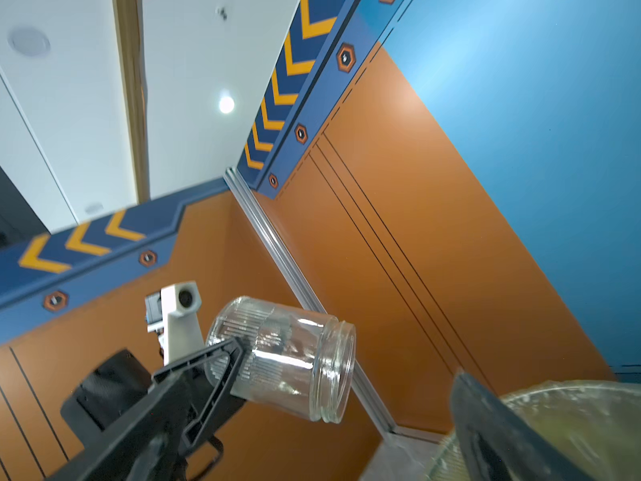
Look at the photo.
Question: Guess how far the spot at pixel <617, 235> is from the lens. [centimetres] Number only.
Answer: 34.6

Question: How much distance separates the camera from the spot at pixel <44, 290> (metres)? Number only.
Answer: 0.603

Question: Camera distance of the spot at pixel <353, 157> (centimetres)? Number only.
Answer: 57.8

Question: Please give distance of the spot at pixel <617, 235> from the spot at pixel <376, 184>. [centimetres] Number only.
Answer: 35.5

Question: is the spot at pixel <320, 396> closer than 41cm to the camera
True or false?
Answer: True.

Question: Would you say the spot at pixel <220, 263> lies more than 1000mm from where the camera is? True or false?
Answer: False.

